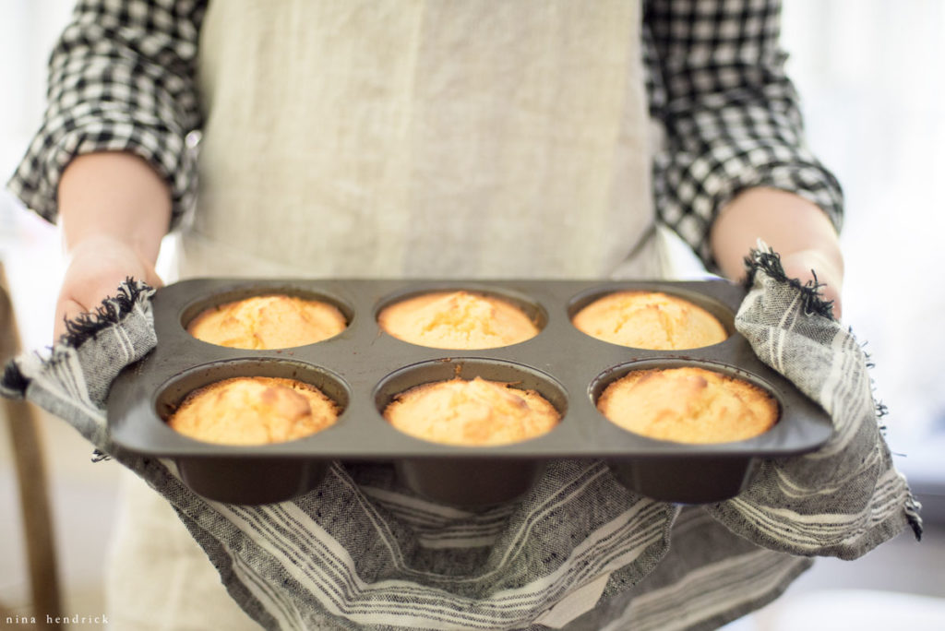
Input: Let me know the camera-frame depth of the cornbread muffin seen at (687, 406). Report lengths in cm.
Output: Close to 49.9 cm.
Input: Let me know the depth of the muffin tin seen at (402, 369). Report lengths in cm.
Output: Close to 52.7 cm.
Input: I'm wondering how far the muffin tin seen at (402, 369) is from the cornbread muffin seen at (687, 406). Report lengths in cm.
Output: Close to 13.6 cm.
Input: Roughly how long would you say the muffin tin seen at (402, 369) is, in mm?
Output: It's 325 mm long.
